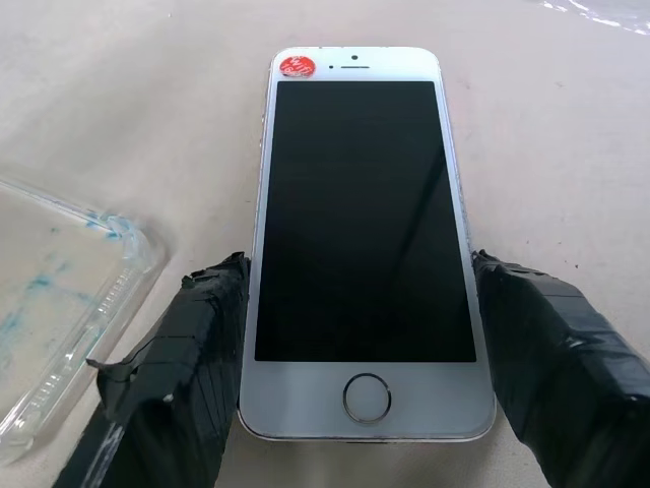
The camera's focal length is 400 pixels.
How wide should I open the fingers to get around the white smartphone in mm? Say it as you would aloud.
Fifty-four millimetres.
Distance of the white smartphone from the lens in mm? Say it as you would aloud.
One hundred three millimetres.
